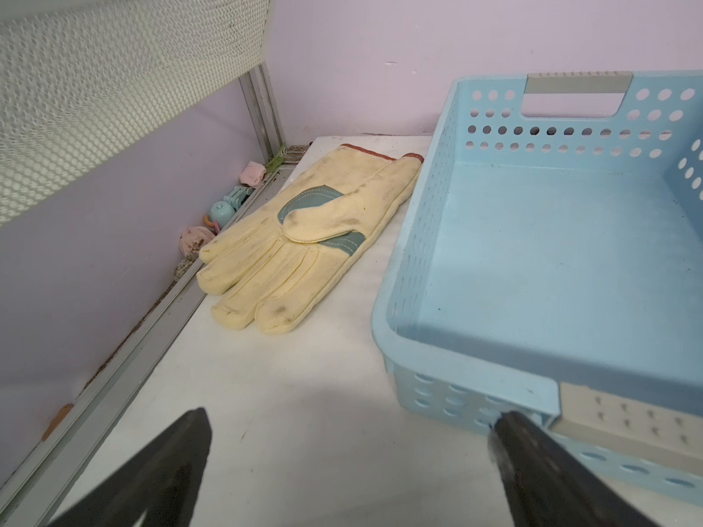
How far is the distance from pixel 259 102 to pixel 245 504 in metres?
0.443

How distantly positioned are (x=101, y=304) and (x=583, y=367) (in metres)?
0.374

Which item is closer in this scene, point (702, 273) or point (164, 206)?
point (702, 273)

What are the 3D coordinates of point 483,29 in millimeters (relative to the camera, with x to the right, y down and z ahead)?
(143, -238, 317)

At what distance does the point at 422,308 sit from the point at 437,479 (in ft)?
0.324

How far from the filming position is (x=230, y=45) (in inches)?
7.52

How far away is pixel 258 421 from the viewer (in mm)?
182

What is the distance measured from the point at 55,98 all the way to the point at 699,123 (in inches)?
16.68

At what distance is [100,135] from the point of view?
135 mm

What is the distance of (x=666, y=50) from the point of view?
0.283 meters

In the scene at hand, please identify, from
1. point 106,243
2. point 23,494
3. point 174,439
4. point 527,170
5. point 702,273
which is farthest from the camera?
point 527,170

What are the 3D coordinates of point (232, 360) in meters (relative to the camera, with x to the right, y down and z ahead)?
(-0.084, 0.064, 0.213)

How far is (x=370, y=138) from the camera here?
418 millimetres

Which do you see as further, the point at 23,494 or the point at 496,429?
the point at 23,494

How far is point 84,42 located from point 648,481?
289mm

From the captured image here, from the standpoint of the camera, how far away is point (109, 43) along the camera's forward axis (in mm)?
119

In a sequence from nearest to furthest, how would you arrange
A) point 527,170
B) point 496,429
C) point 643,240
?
point 496,429 → point 643,240 → point 527,170

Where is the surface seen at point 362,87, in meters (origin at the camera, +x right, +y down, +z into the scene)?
(0.014, -0.220, 0.394)

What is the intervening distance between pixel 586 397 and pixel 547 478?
0.030 metres

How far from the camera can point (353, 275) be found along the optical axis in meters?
0.251

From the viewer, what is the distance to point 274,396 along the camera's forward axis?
7.51 inches

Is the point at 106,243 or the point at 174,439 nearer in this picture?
the point at 174,439

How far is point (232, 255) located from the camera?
27.1cm
